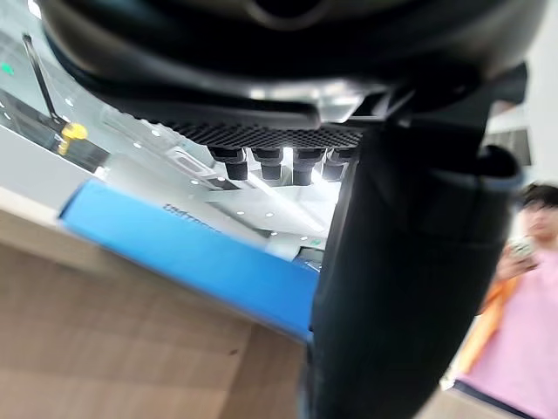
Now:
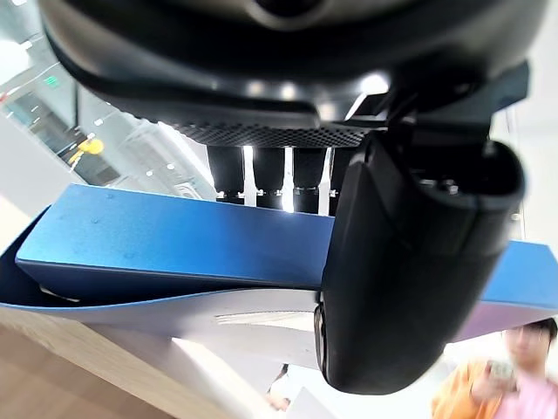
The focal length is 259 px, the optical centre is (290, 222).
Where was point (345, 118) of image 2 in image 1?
on the gripper
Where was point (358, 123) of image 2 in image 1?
on the gripper
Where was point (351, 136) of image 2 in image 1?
on the gripper
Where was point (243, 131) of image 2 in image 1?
on the gripper
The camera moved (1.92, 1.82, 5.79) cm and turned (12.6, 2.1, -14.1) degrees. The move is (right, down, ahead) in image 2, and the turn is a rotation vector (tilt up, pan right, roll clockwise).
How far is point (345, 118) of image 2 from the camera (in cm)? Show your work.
Match in image 1: it moves with the camera, so can't triangulate
Depth by eye: about 5.8 cm
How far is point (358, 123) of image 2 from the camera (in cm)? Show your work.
Match in image 1: it moves with the camera, so can't triangulate
Depth by eye: about 6.5 cm
